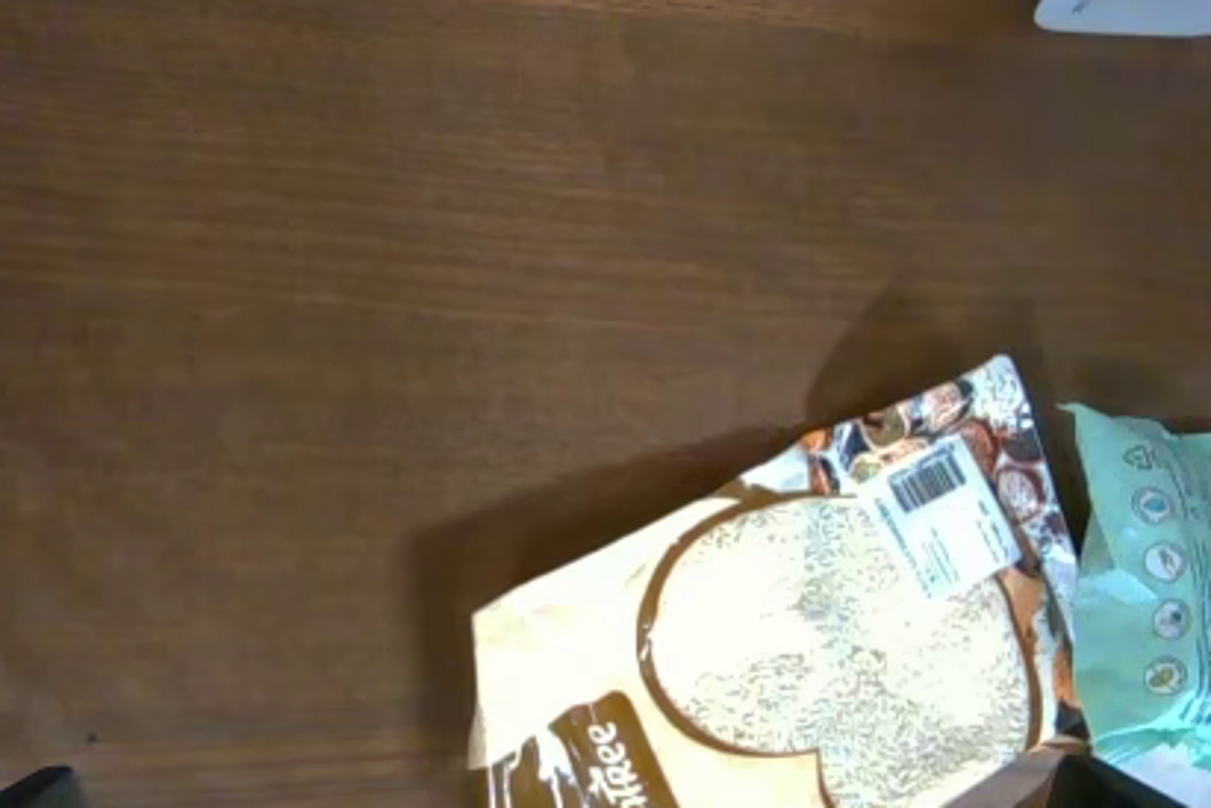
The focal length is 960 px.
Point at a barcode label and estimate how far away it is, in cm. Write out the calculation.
Position in the image: (920, 485)
Edge pixels: (895, 496), (958, 465)
Size in pixels = sqrt((958 - 895)**2 + (496 - 465)**2) = 70 px
True size ~ 2.4 cm
Distance from the camera = focal length * true size / size in pixels = 960 * 2.4 / 70 = 32.9 cm
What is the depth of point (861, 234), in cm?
34.0
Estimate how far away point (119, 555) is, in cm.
30.8
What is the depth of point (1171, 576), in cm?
30.8
